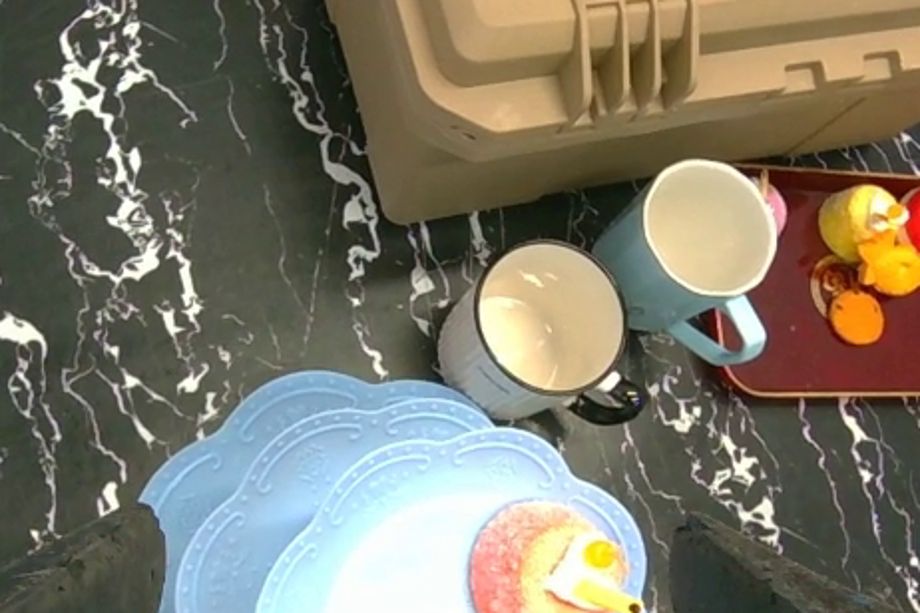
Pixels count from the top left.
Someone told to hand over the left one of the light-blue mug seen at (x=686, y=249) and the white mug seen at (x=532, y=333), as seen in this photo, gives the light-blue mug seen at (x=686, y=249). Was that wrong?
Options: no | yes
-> yes
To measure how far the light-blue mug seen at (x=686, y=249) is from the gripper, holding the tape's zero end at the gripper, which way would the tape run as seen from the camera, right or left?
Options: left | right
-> right
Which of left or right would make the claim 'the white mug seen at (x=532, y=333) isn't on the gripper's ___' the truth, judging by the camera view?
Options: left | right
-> left
